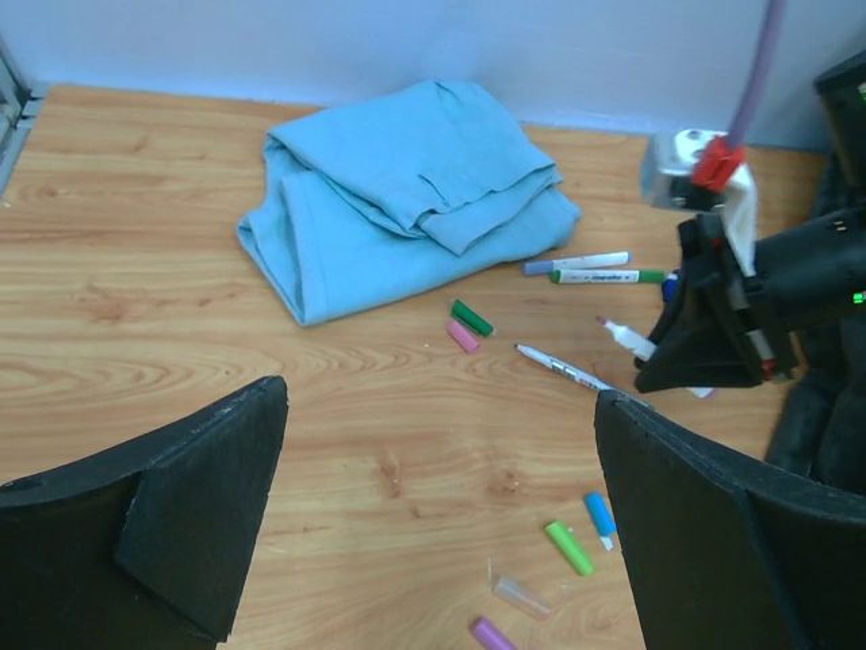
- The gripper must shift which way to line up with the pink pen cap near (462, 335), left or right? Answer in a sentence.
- In the photo, the pink pen cap near (462, 335) is found to the right of the gripper.
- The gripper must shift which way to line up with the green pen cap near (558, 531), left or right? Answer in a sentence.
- In the photo, the green pen cap near (558, 531) is found to the right of the gripper.
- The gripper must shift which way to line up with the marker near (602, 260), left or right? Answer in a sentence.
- In the photo, the marker near (602, 260) is found to the right of the gripper.
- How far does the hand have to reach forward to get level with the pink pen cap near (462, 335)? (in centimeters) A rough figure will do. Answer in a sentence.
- Along the tool axis, the pink pen cap near (462, 335) sits beyond the tool tip by 21 centimeters.
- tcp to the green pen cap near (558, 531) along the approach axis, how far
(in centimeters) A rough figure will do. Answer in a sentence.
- The approach-axis offset between the TCP and the green pen cap near (558, 531) is 5 centimeters.
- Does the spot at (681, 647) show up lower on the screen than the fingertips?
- Yes.
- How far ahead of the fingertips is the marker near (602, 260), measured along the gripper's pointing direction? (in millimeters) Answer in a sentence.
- Counting only the direction the gripper points, the marker near (602, 260) is ahead of the jaw tips by 316 millimeters.
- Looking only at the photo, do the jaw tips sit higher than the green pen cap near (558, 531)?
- Yes.
